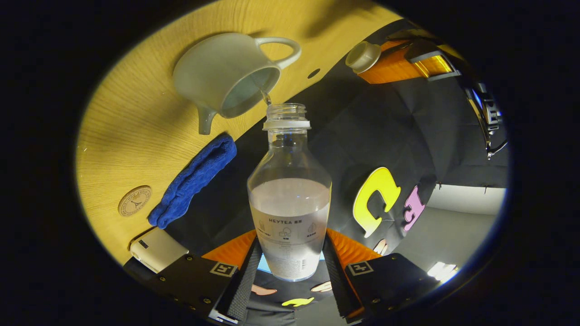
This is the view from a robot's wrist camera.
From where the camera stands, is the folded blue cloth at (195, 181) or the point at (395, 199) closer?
Going with the folded blue cloth at (195, 181).
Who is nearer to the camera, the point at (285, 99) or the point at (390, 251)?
The point at (285, 99) is closer.
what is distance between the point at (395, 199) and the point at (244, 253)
About 79.1 centimeters.
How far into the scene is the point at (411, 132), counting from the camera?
54.3 centimeters from the camera.
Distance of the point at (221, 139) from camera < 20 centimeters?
no
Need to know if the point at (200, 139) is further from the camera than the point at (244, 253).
yes
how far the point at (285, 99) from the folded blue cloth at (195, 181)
Roughly 42.4 centimeters.
